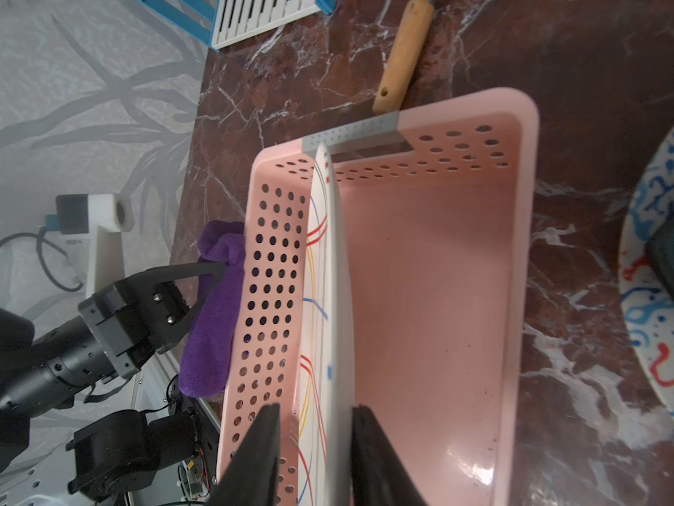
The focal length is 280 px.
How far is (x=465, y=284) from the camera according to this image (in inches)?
8.34

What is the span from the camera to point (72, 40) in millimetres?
440

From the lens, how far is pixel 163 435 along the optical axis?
387 mm

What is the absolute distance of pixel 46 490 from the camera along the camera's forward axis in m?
0.28

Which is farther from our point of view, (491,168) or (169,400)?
(169,400)

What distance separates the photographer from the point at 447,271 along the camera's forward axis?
0.22 metres

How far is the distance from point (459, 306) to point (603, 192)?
3.96 inches

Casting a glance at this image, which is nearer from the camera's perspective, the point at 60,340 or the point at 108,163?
the point at 60,340

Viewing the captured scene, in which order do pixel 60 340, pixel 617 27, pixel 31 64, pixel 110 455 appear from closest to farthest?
pixel 617 27, pixel 60 340, pixel 110 455, pixel 31 64

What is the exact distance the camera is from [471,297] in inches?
8.23

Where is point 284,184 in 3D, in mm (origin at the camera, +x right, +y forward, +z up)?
(-52, 272, 62)

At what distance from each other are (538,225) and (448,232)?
0.174ft

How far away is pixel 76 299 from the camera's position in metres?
0.52

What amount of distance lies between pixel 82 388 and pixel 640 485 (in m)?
0.37

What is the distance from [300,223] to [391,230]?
0.309 feet

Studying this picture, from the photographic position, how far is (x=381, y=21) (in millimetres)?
281

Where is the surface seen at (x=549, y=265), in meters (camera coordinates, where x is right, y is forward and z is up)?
(0.130, 0.187, -0.007)

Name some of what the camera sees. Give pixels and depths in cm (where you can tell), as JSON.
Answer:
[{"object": "speckled plate", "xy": [662, 306]}, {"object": "purple cloth", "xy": [215, 315], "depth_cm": 23.5}, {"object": "pink perforated basket", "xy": [443, 263], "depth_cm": 22.3}]
